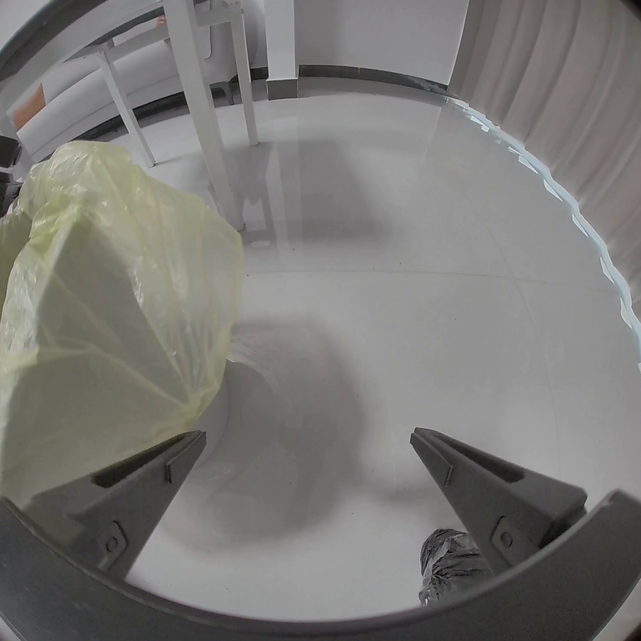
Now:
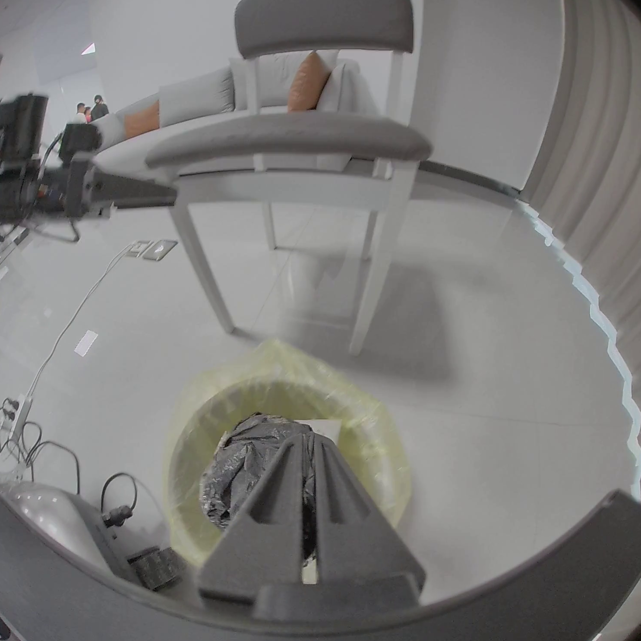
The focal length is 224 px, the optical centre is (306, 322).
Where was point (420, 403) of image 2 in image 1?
[336, 265]
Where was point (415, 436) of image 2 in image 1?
[335, 309]
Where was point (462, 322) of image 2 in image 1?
[383, 177]
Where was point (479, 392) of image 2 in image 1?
[423, 244]
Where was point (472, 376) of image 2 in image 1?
[407, 228]
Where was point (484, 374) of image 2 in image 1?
[424, 225]
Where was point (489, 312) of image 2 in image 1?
[418, 169]
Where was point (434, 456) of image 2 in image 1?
[373, 332]
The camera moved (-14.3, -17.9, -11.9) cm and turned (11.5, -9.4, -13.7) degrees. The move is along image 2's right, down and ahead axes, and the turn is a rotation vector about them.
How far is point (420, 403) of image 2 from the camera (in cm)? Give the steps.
Match in image 1: (336, 265)
Lens distortion: too large to triangulate
Depth by eye ~ 44.8 cm
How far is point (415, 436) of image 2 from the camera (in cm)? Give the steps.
Match in image 1: (335, 309)
Lens distortion: too large to triangulate
Depth by eye ~ 40.6 cm
